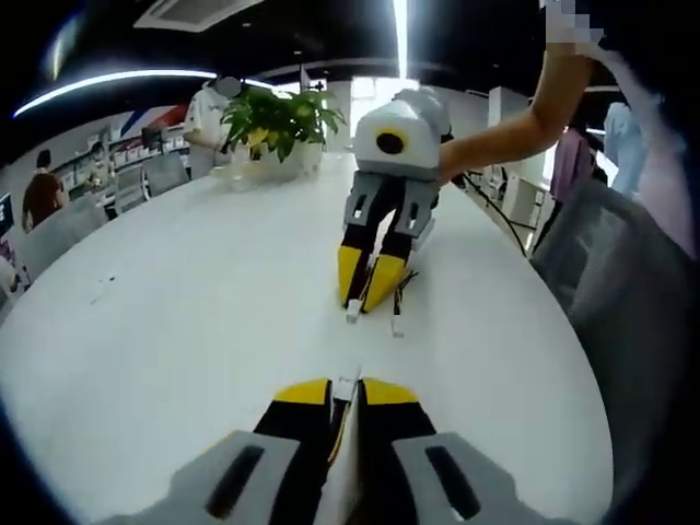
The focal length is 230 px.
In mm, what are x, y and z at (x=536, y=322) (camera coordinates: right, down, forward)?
(183, 50, 166)

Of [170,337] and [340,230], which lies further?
[340,230]

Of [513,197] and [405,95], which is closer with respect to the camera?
[405,95]

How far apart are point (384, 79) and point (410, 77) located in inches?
25.18

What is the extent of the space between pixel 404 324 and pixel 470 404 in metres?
0.081

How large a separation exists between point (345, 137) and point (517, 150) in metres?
5.732

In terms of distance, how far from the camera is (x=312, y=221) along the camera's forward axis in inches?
13.77

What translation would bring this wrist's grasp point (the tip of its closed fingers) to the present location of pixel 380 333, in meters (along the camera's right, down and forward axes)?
(0.026, -0.005, 0.042)

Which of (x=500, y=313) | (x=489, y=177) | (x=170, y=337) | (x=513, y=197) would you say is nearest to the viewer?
(x=170, y=337)

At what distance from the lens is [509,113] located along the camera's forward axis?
121.93 inches

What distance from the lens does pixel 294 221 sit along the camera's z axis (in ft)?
1.153

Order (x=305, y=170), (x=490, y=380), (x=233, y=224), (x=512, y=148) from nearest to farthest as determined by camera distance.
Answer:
(x=490, y=380) < (x=512, y=148) < (x=233, y=224) < (x=305, y=170)

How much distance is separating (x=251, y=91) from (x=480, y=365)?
815mm

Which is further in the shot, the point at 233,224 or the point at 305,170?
the point at 305,170

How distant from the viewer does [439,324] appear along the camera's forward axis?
172mm

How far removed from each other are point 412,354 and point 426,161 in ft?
0.490

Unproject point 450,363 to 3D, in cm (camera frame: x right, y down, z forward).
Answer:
(7.0, 6.4, 14.0)

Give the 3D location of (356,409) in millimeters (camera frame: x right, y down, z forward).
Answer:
(4, 76, 111)

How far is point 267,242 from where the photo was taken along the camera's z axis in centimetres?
28.8

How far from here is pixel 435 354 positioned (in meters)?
0.147

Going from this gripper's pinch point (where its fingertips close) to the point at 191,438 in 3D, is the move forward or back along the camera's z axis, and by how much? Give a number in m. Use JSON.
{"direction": "back", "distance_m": 0.041}

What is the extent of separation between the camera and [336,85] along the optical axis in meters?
4.397

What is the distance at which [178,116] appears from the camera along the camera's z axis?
3.372 meters

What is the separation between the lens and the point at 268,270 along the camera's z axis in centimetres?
23.3

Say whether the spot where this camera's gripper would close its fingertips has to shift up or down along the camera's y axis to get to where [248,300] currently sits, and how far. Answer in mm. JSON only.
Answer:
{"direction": "up", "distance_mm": 24}

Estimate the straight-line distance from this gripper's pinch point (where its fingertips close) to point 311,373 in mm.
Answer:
28

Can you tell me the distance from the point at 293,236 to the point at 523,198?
12.615ft
